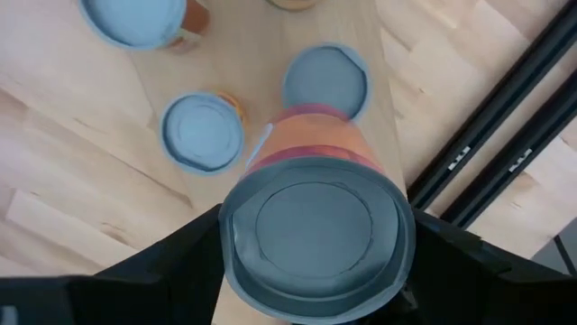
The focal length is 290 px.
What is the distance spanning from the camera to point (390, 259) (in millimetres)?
96

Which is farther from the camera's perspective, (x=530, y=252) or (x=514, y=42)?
(x=530, y=252)

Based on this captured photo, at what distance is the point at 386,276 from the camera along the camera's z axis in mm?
94

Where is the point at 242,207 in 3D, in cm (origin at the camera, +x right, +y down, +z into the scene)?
(-1.4, 1.3, 9.1)

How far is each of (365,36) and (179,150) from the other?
0.175 meters

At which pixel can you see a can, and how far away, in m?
(315,229), 0.093 m

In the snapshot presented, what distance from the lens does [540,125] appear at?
0.293 meters

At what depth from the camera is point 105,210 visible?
0.325m

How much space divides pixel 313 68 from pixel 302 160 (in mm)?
153

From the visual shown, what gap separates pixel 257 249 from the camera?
0.314 ft

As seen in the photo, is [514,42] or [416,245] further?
[514,42]

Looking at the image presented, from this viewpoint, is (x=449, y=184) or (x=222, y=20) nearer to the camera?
(x=222, y=20)

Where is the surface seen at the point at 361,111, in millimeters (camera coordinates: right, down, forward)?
(56, -41, 223)

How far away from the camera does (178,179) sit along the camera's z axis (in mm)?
315

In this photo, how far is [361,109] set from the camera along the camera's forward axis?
0.731 feet

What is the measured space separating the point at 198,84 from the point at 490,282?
0.777 feet

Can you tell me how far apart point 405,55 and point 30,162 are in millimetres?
398

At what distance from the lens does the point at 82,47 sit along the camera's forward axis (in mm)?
275
